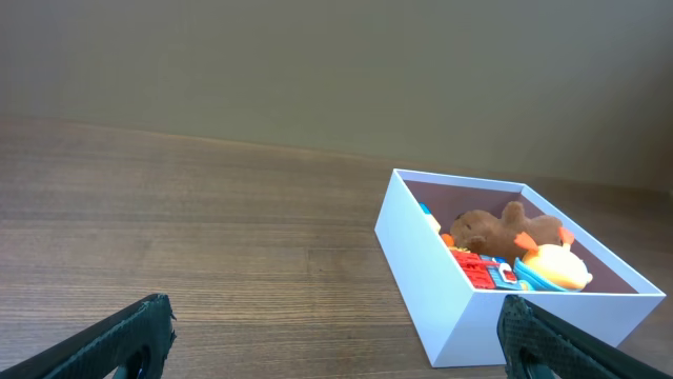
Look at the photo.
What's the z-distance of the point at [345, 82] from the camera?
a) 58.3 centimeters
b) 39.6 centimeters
a)
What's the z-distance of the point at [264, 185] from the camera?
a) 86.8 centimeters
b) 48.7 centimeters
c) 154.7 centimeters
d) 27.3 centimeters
b)
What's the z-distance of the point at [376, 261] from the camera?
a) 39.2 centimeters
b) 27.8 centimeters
a)
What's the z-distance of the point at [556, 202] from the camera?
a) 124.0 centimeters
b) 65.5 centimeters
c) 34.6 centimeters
b)
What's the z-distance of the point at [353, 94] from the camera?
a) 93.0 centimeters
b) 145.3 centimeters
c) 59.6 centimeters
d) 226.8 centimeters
c)
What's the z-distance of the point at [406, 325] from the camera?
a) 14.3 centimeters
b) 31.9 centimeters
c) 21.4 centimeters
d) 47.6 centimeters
b)
